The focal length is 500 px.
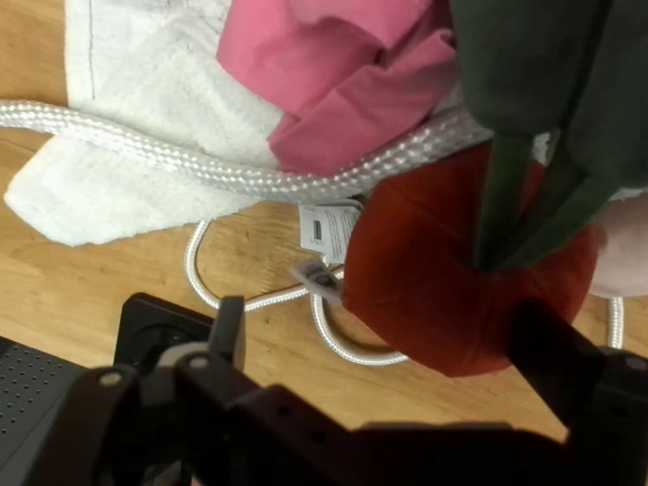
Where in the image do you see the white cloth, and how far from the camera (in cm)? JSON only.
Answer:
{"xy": [169, 74], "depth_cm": 23.7}

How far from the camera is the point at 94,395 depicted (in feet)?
0.322

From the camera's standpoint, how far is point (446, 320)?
164 millimetres

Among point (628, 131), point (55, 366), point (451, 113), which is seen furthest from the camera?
point (55, 366)

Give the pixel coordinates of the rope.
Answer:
(154, 152)

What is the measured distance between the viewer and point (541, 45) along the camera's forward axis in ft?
0.305

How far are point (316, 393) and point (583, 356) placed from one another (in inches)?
8.58

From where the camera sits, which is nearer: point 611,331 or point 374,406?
point 611,331

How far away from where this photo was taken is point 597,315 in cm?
27.4

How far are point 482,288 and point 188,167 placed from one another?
0.461 feet

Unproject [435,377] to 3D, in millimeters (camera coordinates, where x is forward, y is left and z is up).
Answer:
(305, -67, -81)

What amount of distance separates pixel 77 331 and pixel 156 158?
16.4 cm

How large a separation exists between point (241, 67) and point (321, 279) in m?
0.124

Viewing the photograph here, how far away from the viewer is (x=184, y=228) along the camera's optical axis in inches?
11.05

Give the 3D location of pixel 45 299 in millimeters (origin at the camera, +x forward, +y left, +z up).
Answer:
(318, 186, -38)

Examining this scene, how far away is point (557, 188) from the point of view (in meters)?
0.118

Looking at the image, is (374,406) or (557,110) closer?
(557,110)

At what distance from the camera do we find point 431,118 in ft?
0.535

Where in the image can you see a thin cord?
(277, 298)

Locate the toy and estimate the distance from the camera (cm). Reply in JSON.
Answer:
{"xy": [424, 303], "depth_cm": 16.4}

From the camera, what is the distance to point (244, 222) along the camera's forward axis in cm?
27.5
